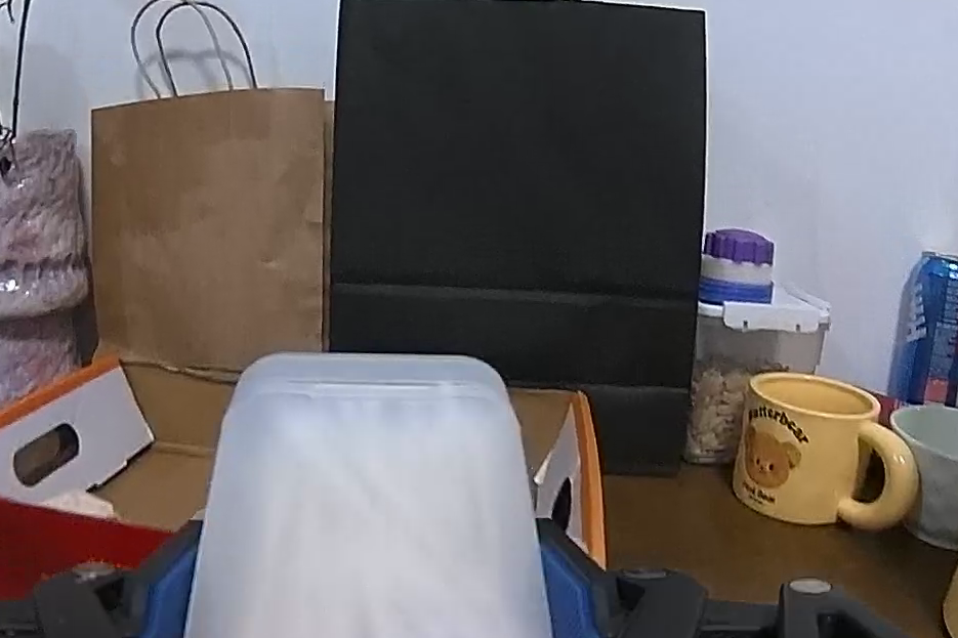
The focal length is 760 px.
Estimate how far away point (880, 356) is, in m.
0.589
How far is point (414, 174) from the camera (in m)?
0.496
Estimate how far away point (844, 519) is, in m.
0.414
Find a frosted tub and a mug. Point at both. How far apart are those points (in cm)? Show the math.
Frosted tub: pixel (369, 539), depth ~ 11.4 cm
Mug: pixel (804, 461), depth ~ 41.9 cm
Gap across the image ~ 27.4 cm
Depth gap = 41.9 - 11.4 = 30.5 cm
Distance = sqrt(gap across the image**2 + depth gap**2) = sqrt(27.4**2 + 30.5**2) = 41.0 cm
